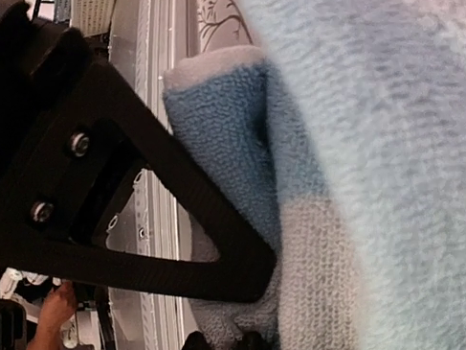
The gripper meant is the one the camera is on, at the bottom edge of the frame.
Query: As seen by the hand camera, should the hand move up or down to line up on the blue spotted towel @ (x=401, y=292)?
Result: up
Query: Does the blue spotted towel @ (x=401, y=292) lie left or right of the jaws?
Result: right
Query: Distance of the blue spotted towel @ (x=401, y=292) from the lens?
Result: around 0.056 metres
